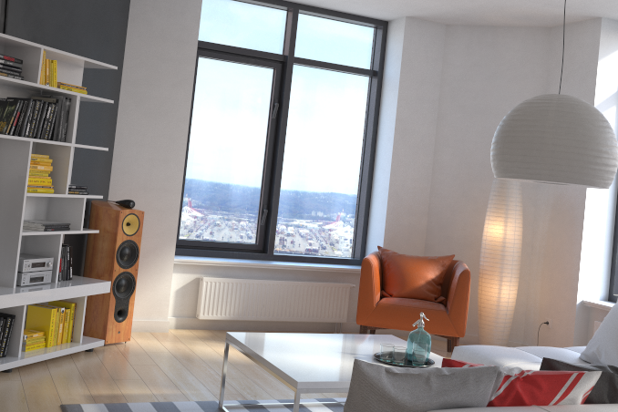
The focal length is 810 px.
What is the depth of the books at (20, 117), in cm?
519.0
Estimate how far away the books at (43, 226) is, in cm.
552.8
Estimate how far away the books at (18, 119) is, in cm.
513.1
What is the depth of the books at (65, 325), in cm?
561.0
